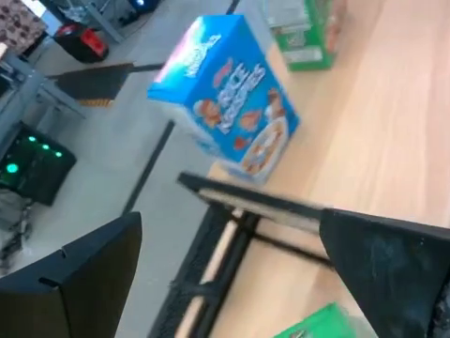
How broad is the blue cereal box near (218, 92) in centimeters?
7.8
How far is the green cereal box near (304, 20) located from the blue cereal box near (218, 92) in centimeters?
11.2
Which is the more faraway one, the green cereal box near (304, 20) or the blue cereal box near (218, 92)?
green cereal box
